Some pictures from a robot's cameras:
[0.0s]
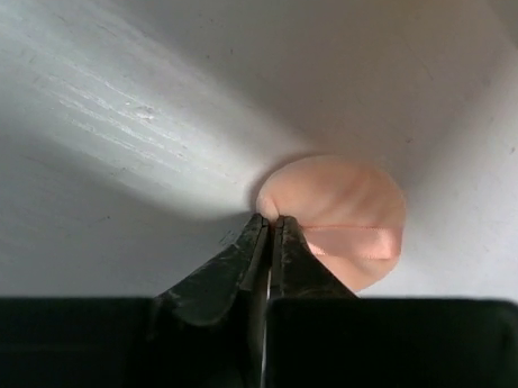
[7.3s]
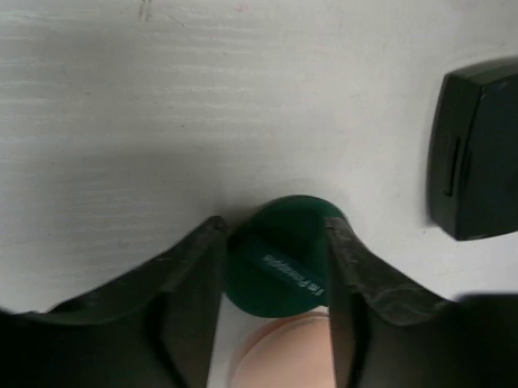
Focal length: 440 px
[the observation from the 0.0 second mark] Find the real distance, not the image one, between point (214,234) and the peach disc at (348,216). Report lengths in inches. Around 1.9 in
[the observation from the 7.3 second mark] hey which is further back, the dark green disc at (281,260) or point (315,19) The dark green disc at (281,260)
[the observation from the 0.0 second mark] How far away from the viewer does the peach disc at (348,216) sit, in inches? Around 6.2 in
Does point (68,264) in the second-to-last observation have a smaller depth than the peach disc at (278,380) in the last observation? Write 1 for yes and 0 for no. 1
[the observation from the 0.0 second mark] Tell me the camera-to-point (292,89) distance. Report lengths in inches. Around 5.5 in
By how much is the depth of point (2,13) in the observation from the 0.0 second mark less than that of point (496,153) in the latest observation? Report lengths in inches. 1.8 in
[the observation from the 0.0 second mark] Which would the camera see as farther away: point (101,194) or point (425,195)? Point (425,195)
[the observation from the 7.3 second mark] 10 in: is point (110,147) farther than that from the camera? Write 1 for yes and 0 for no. 0
